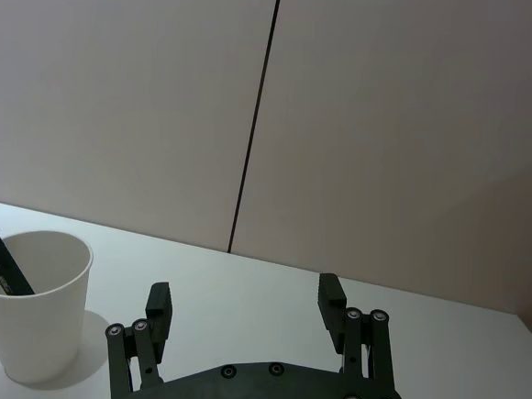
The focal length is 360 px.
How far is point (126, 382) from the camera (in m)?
0.118
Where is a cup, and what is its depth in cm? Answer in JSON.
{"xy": [32, 313], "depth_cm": 26.8}
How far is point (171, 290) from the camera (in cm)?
44.5
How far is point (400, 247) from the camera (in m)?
0.484
